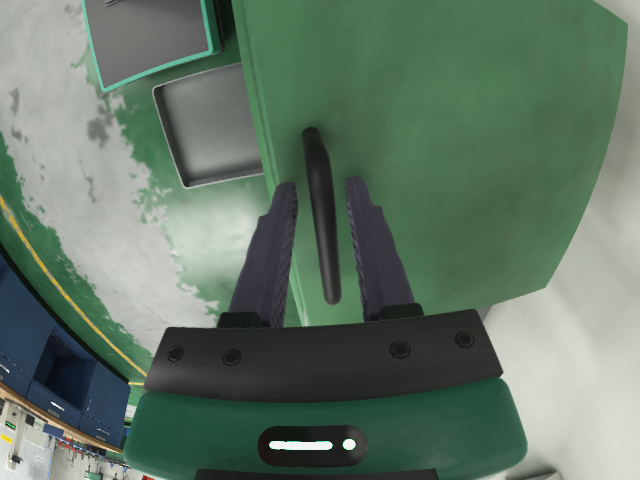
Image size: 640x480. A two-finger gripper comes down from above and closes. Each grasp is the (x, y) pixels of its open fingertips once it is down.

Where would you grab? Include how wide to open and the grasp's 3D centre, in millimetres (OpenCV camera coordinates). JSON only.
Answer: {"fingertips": [[293, 218], [349, 210]], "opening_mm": 34, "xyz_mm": [1, -15, 170]}

